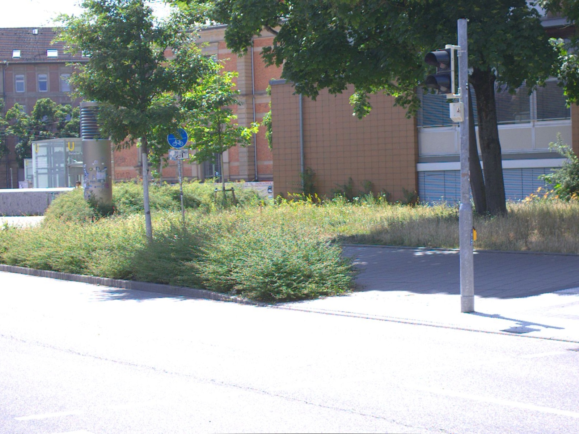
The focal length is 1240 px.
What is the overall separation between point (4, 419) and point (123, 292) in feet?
38.0

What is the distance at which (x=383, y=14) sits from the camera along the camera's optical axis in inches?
952

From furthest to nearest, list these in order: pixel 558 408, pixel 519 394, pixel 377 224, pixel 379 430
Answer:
pixel 377 224 > pixel 519 394 > pixel 558 408 > pixel 379 430

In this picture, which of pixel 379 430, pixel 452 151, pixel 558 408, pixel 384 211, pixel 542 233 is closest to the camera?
pixel 379 430

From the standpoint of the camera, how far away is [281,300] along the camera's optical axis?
17.3 m

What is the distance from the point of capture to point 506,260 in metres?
21.3

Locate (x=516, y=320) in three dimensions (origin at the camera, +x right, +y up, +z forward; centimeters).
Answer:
(260, -119, 1419)

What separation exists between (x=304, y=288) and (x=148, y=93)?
604 centimetres

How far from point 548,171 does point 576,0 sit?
17.7 meters

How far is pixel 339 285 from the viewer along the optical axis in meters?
17.7

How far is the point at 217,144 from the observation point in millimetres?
40452

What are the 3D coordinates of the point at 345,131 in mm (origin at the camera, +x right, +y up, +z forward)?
(1951, 2972, 43581)

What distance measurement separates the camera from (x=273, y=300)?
17605mm

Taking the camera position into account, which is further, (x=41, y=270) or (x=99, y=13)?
(x=41, y=270)

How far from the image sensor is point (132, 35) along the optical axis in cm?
2114

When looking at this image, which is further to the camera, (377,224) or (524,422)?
(377,224)

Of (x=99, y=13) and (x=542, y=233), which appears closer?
(x=99, y=13)

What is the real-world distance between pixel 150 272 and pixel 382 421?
12.9 meters

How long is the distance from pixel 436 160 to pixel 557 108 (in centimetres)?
441

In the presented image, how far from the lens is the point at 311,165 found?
4479 centimetres

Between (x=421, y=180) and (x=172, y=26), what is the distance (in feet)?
67.9

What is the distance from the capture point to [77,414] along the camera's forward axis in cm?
879

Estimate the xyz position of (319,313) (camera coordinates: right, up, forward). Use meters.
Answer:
(0.39, -1.24, 15.98)
